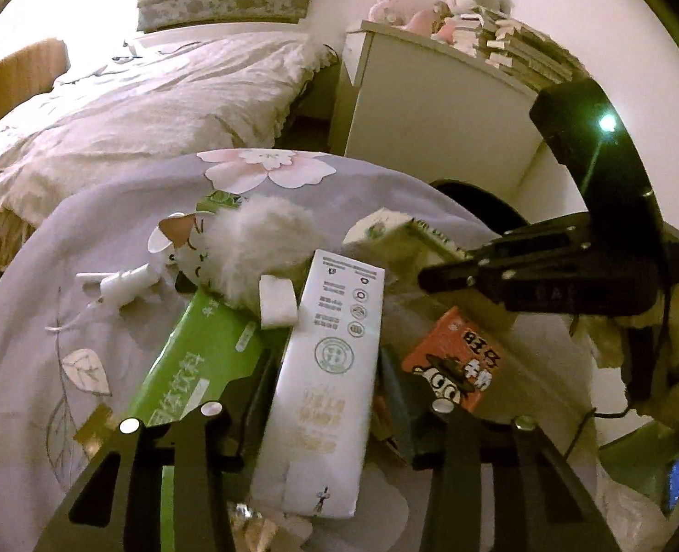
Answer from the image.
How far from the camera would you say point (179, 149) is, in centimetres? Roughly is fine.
39 cm
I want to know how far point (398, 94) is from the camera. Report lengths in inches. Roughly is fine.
23 in
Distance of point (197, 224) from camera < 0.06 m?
no
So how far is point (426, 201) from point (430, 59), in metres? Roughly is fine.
0.50 m
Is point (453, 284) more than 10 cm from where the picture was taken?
yes
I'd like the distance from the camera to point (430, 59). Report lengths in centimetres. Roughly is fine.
50 cm
